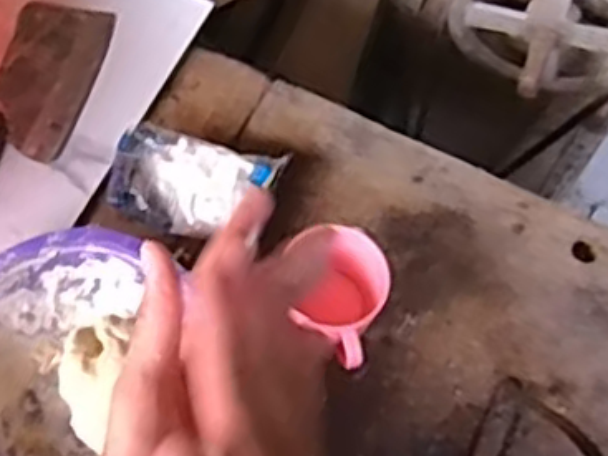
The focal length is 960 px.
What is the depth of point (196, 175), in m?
0.723
